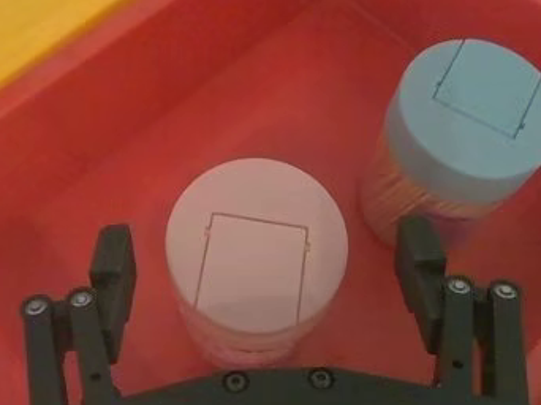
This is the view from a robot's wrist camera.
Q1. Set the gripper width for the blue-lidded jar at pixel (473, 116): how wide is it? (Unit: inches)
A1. 2 in

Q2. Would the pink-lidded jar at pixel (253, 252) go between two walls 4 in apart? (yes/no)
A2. Yes

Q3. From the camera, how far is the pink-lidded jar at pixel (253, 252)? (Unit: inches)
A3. 6 in

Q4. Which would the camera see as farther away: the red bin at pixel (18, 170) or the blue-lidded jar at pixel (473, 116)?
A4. The red bin

